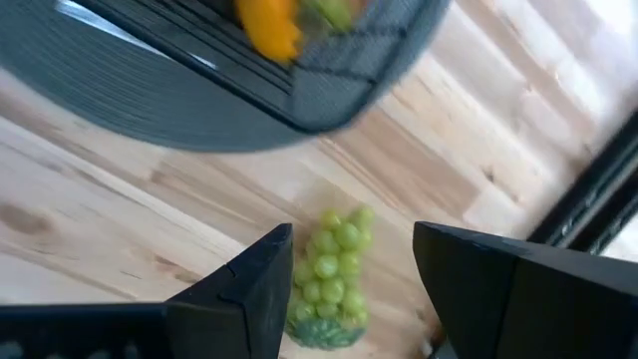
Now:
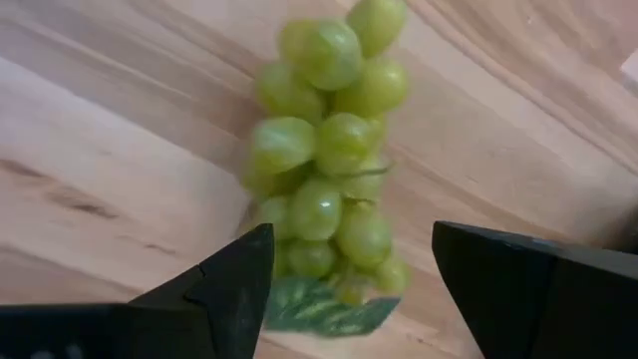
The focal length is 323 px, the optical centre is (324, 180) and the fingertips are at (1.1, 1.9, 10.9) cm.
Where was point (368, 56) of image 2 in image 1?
[358, 229]
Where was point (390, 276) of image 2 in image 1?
[362, 317]
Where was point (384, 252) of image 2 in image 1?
[361, 307]
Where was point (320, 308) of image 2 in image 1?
[332, 333]
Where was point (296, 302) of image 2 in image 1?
[322, 331]
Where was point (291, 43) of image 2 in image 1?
[328, 219]
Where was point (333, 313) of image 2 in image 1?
[337, 335]
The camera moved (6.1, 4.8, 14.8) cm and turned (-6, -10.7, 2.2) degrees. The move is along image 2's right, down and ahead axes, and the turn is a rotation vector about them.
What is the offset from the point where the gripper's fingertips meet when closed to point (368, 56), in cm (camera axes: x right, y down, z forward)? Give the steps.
Same point in image 1: (358, 229)
Lens distortion: small
Without the rotation = (358, 229) rotated by (6, 10.7, -2.2) degrees = (422, 193)
Parallax in y = 193 - 56 = 137 px
Pixels from centre = 193 - 180 = 13 px
Depth = (focal length * move down - pixels from centre * move ahead) / parallax = (323 * 4.8 - 13 * 14.8) / 137 = (1550.4 - 192.4) / 137 = 1358 / 137 = 9.9 cm
Right of the camera = (x - centre x) * depth / focal length = (368 - 324) * 9.9 / 323 = 1.3 cm
Down from the camera = (y - centre y) * depth / focal length = (56 - 180) * 9.9 / 323 = -3.8 cm
From the fingertips = (right, down, depth) - fingertips = (1.3, -3.8, 9.9) - (1.1, 1.9, 10.9) = (0.2, -5.7, -1.0) cm
Would closing now pinch that exact spot? no
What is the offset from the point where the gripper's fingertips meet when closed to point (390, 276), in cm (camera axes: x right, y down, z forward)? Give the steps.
Same point in image 1: (362, 317)
Lens distortion: small
Without the rotation = (362, 317) rotated by (6, 10.7, -2.2) degrees = (427, 281)
Parallax in x = 427 - 390 = 37 px
Pixels from centre = 427 - 324 = 103 px
Depth = (focal length * move right - pixels from centre * move ahead) / parallax = (323 * 6.1 - 103 * 14.8) / 37 = (1970.3 - 1524.4) / 37 = 445.9 / 37 = 12.1 cm
Right of the camera = (x - centre x) * depth / focal length = (390 - 324) * 12.1 / 323 = 2.5 cm
Down from the camera = (y - centre y) * depth / focal length = (276 - 180) * 12.1 / 323 = 3.6 cm
From the fingertips = (right, down, depth) - fingertips = (2.5, 3.6, 12.1) - (1.1, 1.9, 10.9) = (1.4, 1.7, 1.2) cm
Would closing now pinch that exact spot? no
